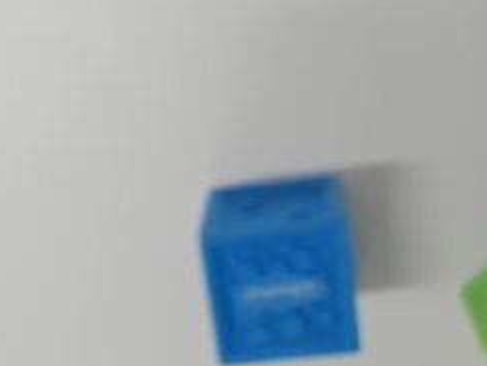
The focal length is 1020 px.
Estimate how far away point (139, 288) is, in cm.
42.6
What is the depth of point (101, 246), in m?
0.422
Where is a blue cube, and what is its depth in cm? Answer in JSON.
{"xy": [276, 238], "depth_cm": 36.5}
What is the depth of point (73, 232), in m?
0.421
